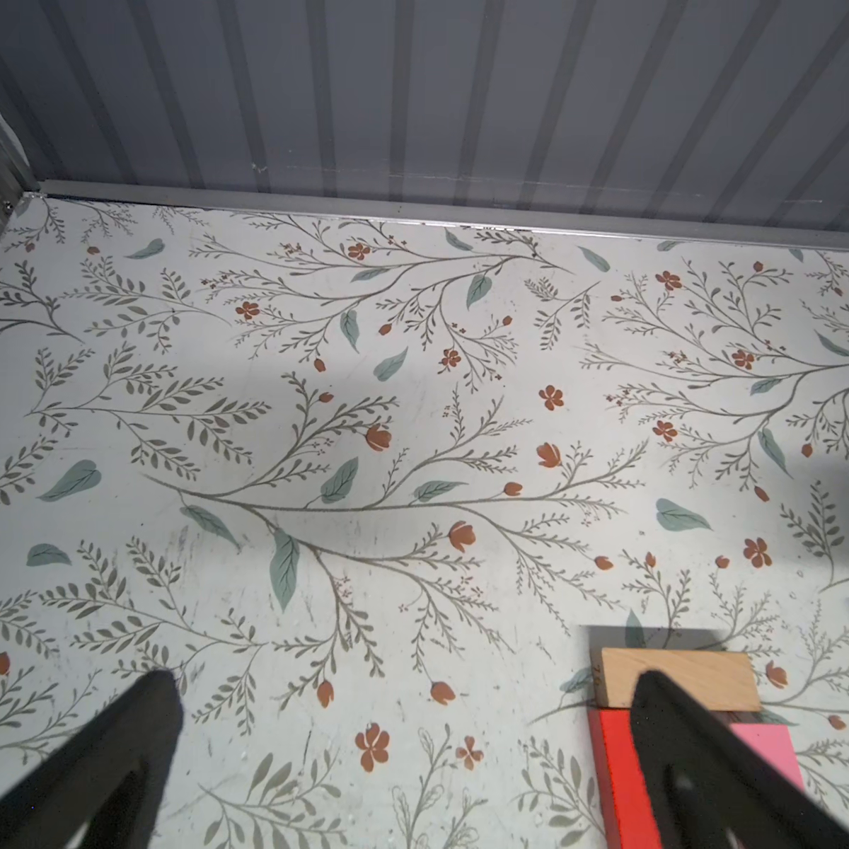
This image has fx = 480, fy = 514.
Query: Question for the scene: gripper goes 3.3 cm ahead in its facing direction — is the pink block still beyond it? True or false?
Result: True
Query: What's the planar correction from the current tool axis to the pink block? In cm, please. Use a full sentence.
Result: Aiming the tool tip at the pink block without moving forward requires 17.0 cm to the right and 13.4 cm down.
